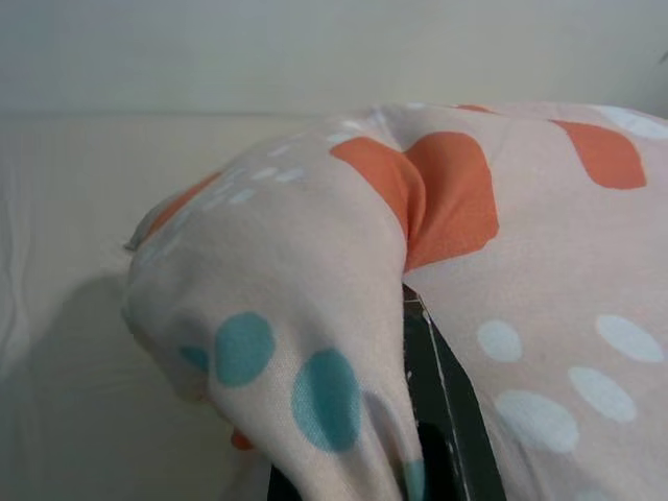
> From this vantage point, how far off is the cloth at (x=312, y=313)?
I'd estimate 69 millimeters.
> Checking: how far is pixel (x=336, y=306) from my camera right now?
Approximately 70 millimeters.
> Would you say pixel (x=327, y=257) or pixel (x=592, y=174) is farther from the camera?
Probably pixel (x=592, y=174).
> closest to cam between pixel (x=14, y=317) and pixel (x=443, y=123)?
pixel (x=443, y=123)
